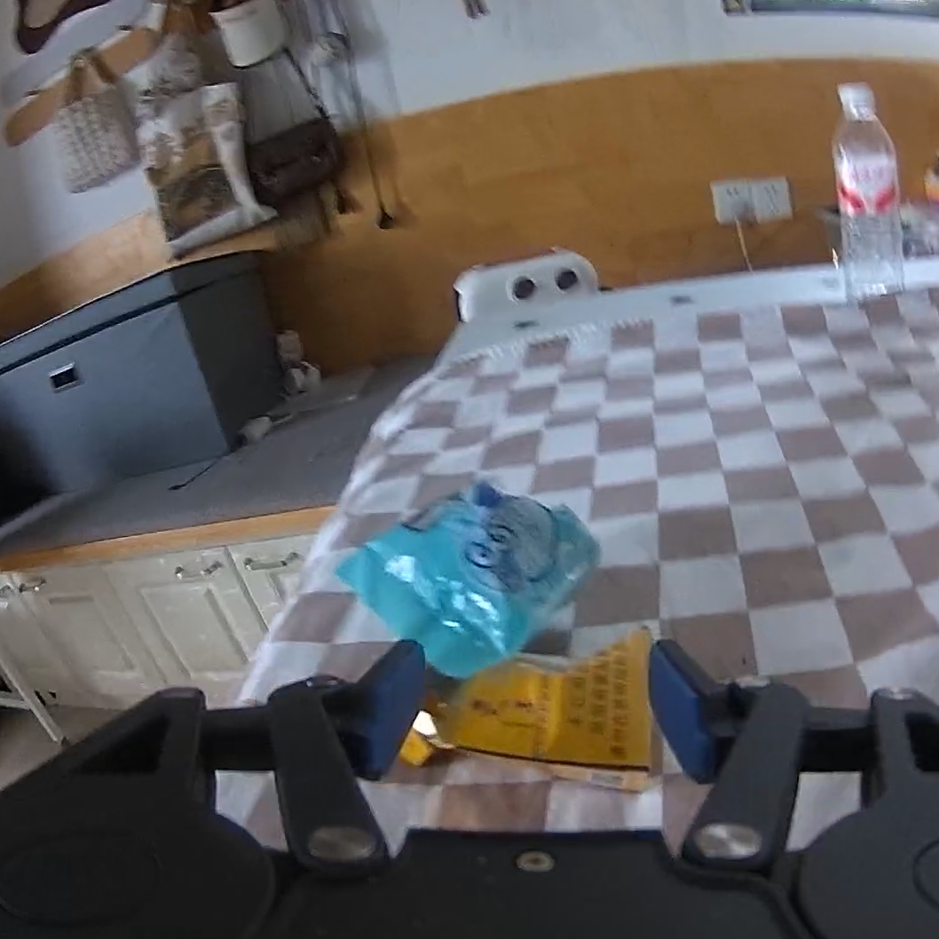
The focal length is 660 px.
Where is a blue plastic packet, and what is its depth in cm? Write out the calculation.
Pixel: (474, 572)
Edges: (399, 637), (538, 503)
Apparent size = √((538 - 399)² + (637 - 503)²) = 193 px
Physical size ≈ 7.2 cm
Depth = focal length × physical size / apparent size = 660 × 7.2 / 193 = 24.6 cm
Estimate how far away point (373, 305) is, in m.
1.40
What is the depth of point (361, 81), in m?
1.16
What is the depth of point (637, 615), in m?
0.28
